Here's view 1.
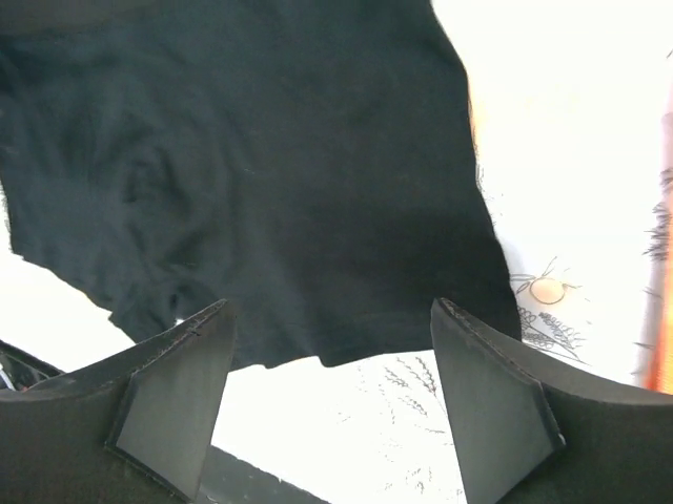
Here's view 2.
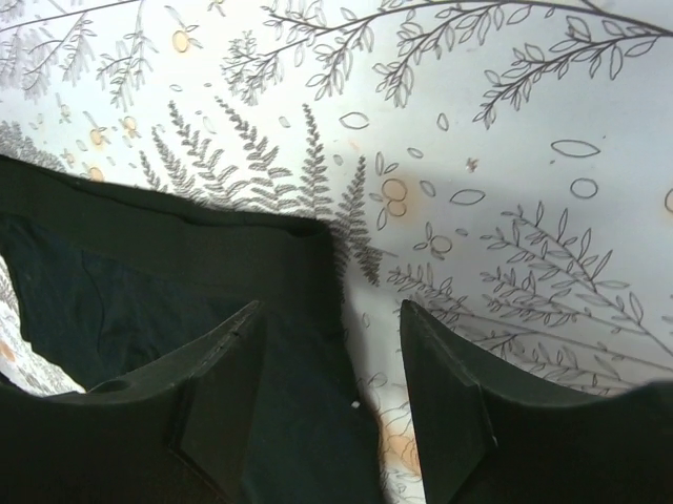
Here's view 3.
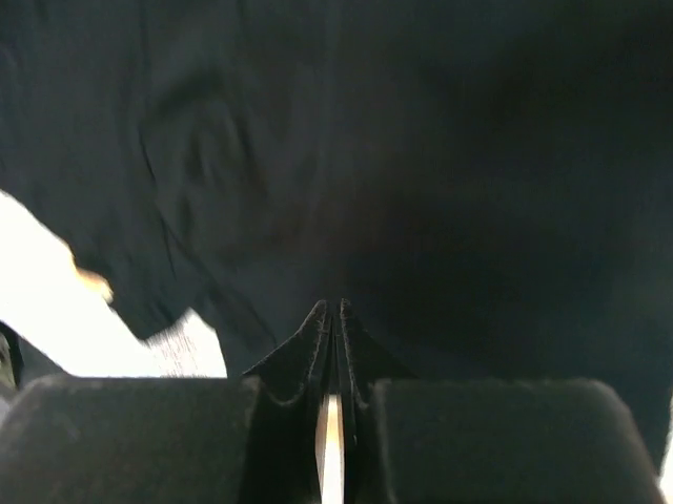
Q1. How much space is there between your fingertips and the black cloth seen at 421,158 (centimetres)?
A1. The fingertips are 6.1cm from the black cloth seen at 421,158.

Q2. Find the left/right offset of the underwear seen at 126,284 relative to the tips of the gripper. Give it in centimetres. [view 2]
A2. Probably 12.5cm left.

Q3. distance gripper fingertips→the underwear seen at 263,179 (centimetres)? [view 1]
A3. I'd put it at 8.6cm.

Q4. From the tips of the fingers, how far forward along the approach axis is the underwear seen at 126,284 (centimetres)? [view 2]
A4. About 6.4cm, forward only.

